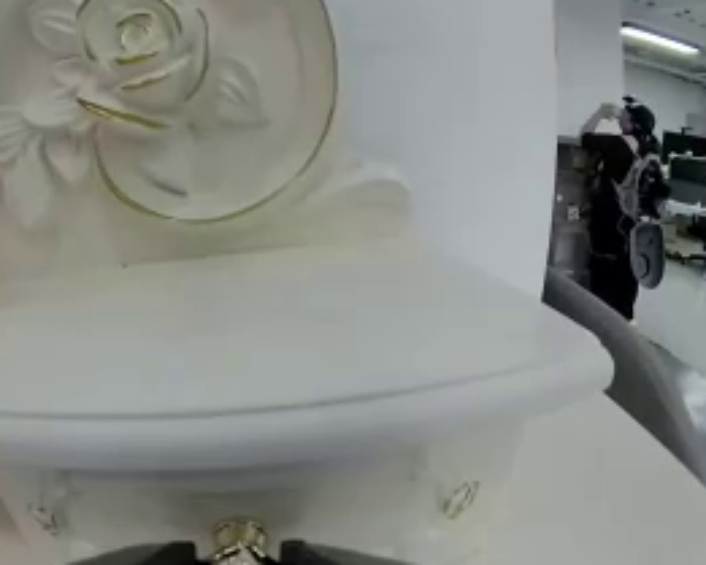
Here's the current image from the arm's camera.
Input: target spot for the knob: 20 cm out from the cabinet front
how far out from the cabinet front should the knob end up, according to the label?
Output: it should end up 20 cm out from the cabinet front.
Input: Depth of the small drawer at (269, 479) from the viewer, in cm? Just the number.
Output: 10.0
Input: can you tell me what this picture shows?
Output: a close view of white furniture with a carved rose and gold trim, with black gripper tips near a gold knob and a person in dark clothes in the background.
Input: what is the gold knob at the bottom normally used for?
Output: pulling something open
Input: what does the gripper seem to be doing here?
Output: reaching for a gold knob
